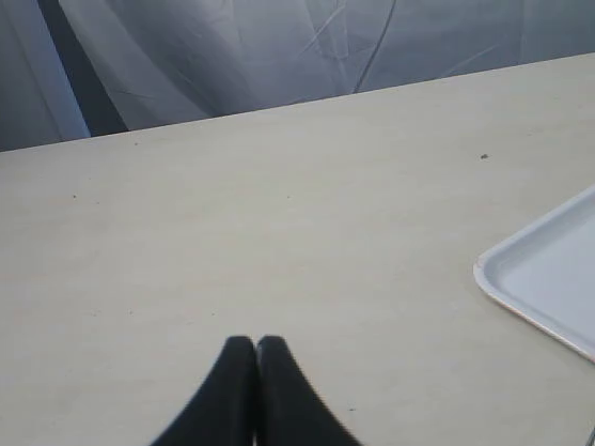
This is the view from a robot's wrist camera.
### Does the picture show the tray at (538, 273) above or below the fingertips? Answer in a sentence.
In the picture, the tray at (538, 273) is above the fingertips.

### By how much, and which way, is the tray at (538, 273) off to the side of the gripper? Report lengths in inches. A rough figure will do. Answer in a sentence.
The lateral move that lines the hand up with the tray is 7 inches right.

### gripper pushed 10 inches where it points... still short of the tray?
No.

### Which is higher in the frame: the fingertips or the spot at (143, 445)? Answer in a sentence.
In the frame, the fingertips appear higher than the spot at (143, 445).

